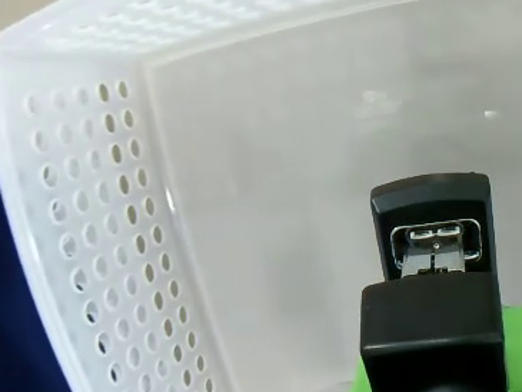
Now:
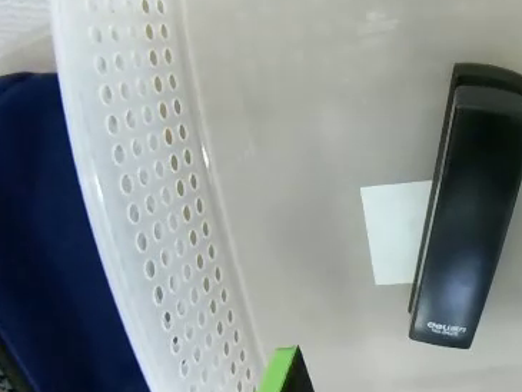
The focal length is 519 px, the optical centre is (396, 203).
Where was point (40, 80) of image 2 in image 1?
hidden
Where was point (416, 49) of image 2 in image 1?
[425, 134]
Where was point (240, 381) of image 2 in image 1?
out of view
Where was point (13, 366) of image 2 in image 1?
out of view
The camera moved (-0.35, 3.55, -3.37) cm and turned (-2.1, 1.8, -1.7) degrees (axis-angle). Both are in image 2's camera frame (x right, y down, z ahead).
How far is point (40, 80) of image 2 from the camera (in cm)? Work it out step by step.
In image 1: hidden, so can't triangulate
Depth ~ 21.4 cm
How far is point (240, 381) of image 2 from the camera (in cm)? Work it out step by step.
In image 1: out of view, so can't triangulate
Depth ~ 25.4 cm
